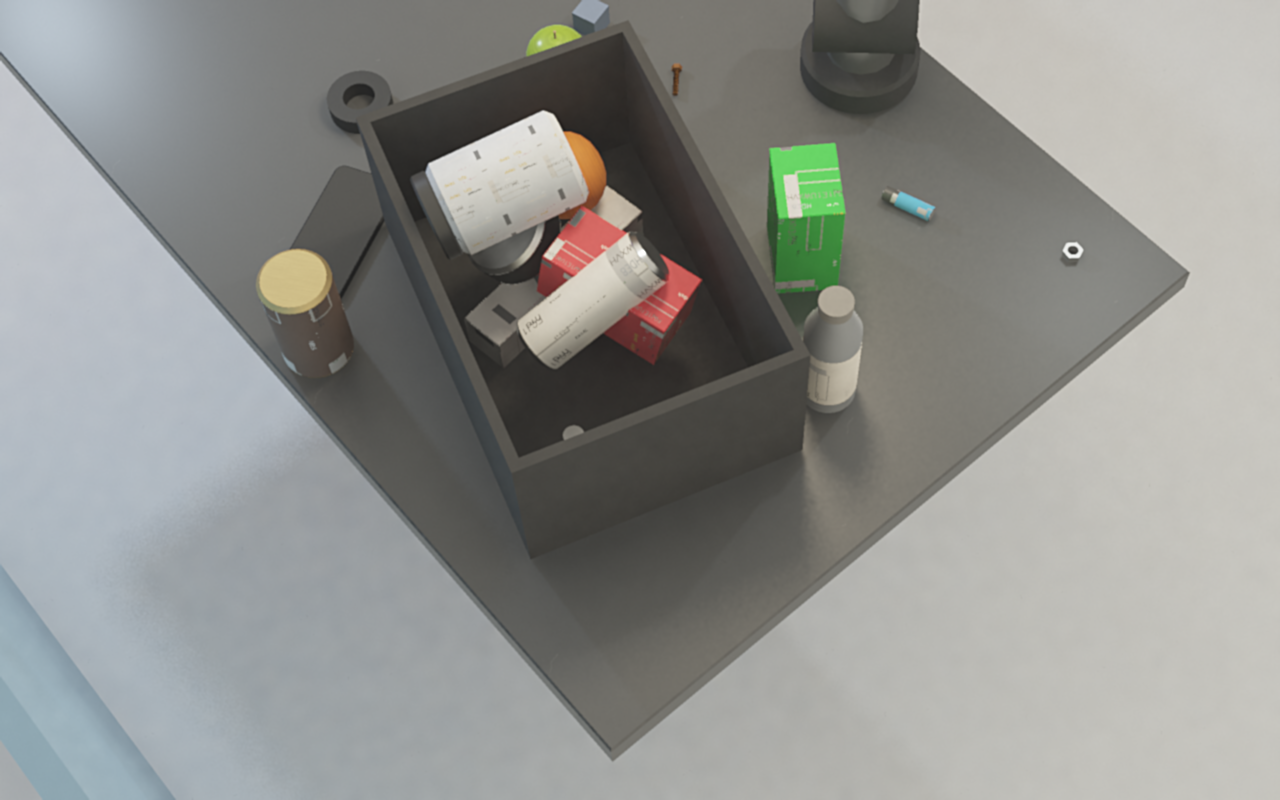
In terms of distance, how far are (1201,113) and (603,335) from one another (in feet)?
4.485

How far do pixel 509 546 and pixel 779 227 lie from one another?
36.5cm

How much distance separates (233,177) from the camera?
184.3cm

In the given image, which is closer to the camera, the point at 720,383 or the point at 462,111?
the point at 720,383

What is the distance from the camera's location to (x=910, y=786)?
2294 mm

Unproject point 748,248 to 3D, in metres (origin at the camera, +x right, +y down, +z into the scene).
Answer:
(0.091, -0.127, 1.581)

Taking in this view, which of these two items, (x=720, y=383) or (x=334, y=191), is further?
(x=334, y=191)

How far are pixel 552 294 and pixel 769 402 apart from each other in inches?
8.30

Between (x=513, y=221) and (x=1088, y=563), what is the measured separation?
44.30 inches

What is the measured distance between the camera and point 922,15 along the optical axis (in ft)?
9.365

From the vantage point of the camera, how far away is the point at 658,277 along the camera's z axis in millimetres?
1590

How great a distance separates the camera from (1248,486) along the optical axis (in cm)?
246.6

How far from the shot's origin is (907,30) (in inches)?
69.21

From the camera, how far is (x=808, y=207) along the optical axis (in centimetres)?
165.1

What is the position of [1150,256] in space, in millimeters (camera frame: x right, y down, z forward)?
(475, -134, 1761)

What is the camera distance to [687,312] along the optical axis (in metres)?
1.669

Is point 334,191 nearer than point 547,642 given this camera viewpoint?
No
